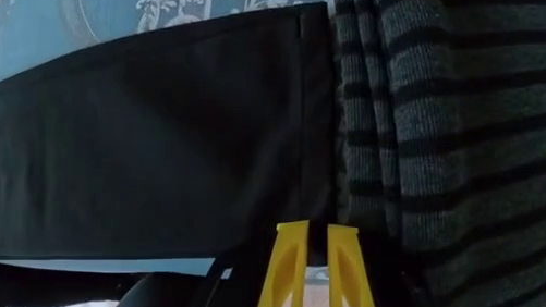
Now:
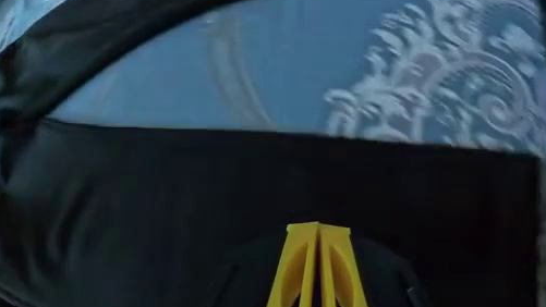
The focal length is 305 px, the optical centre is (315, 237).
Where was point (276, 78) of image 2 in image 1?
[101, 0]
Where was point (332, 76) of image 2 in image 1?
out of view
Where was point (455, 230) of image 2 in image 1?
[237, 88]
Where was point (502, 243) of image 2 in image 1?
[285, 91]
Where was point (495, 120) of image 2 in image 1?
out of view
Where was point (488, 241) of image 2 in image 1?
[270, 92]
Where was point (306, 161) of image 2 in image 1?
[119, 61]
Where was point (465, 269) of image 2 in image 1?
[249, 122]
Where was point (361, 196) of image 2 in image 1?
[158, 78]
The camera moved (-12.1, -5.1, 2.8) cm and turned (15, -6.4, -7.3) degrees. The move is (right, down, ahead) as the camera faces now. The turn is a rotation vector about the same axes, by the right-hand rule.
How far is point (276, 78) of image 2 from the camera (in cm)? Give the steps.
In image 1: (101, 0)
Lens distortion: too large to triangulate
Depth ≈ 25.0 cm
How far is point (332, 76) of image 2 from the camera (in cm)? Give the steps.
In image 1: out of view, so can't triangulate
Depth ≈ 24.0 cm
